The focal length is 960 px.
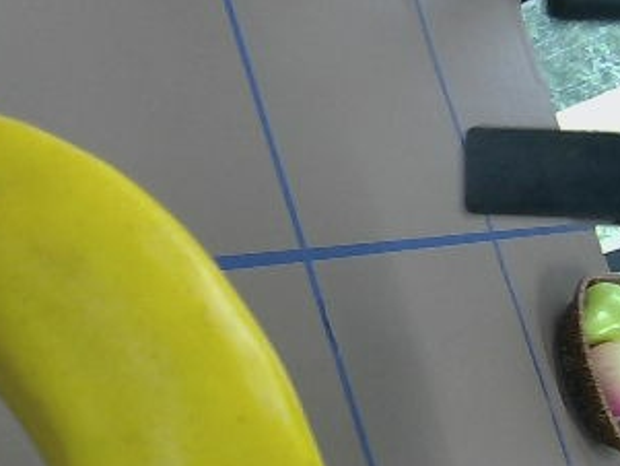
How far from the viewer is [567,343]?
112.8 cm

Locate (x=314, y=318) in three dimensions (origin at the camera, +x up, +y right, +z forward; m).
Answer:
(-0.064, 0.003, 0.719)

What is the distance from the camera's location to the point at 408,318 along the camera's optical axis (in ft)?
2.787

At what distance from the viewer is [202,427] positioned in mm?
114

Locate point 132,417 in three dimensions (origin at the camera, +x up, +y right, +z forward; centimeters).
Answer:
(-2.3, -2.1, 11.4)

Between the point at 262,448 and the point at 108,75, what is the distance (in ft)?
1.714

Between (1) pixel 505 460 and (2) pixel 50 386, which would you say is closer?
(2) pixel 50 386

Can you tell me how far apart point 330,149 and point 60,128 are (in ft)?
1.053

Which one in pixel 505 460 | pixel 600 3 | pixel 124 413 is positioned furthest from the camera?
pixel 505 460

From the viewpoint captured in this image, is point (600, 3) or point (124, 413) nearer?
point (124, 413)

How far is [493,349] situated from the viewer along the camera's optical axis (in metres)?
0.984

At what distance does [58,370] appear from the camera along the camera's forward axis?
11.9cm

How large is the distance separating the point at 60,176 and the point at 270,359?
3.9 cm

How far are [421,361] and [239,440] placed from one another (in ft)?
2.436

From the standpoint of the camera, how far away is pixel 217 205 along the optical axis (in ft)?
2.170

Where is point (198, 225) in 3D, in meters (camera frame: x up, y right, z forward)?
(0.005, -0.074, 0.636)

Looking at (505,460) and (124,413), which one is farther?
(505,460)

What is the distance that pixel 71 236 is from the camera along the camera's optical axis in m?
0.125

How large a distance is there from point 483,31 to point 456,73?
16.4cm

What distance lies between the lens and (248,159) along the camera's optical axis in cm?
71.4

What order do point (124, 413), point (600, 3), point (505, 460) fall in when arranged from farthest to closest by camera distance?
point (505, 460) > point (600, 3) > point (124, 413)

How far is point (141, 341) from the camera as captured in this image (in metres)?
0.118

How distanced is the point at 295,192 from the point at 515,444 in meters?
0.376
